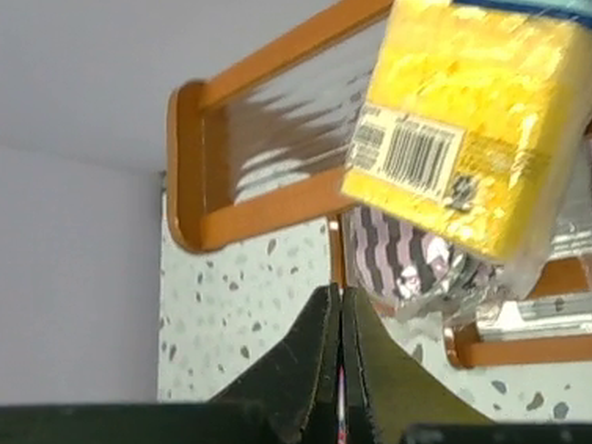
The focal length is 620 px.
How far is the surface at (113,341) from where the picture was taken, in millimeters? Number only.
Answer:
957
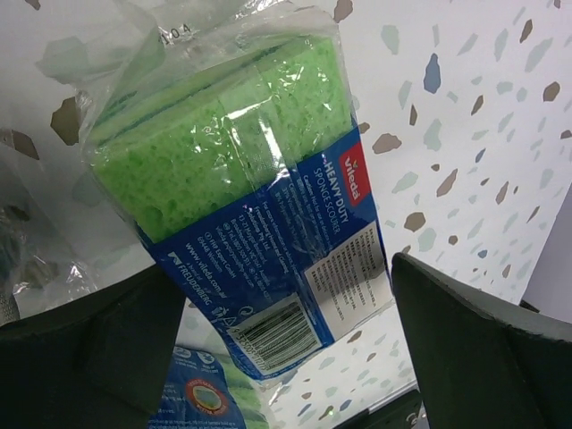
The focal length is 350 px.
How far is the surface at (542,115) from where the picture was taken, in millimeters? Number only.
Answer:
260
